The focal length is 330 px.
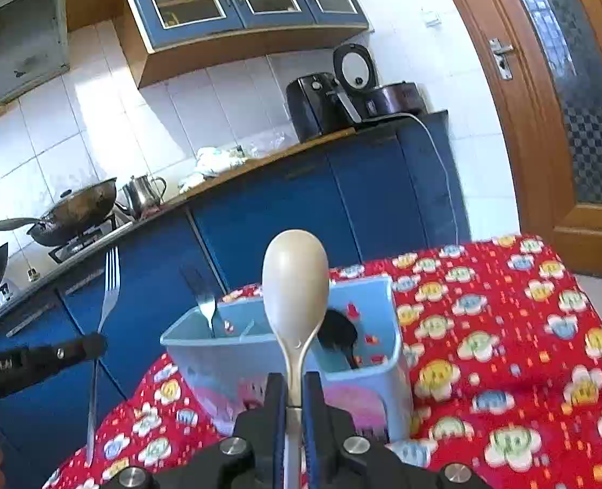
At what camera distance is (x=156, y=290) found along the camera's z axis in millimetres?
751

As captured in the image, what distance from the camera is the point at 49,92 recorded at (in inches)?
36.52

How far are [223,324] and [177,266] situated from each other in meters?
0.538

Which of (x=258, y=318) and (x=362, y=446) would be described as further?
(x=258, y=318)

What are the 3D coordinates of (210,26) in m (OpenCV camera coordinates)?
(-0.312, -0.812, 0.981)

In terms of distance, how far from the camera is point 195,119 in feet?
4.203

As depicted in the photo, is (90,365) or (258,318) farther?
(90,365)

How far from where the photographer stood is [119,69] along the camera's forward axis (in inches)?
42.66

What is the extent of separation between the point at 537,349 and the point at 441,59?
1470mm

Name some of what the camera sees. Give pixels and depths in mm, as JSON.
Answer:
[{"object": "dark spoon", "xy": [337, 333], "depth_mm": 243}, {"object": "red-clothed bench", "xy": [530, 382], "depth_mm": 202}, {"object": "cream spoon", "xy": [294, 285], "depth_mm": 127}]

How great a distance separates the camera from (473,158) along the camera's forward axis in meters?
1.370

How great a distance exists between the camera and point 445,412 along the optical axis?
0.225m

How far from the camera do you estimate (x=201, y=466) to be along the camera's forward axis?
6.1 centimetres

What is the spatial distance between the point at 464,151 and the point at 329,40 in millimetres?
870

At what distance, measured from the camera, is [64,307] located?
24.46 inches

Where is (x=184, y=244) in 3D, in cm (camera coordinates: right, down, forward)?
(-28.9, -0.6, 79.0)

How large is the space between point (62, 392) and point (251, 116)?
1.298 m

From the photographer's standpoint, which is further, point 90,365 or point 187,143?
point 187,143
